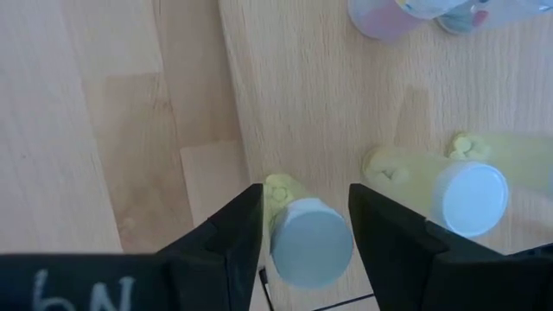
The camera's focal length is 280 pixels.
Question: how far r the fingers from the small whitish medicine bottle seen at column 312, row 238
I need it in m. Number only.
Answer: 0.026

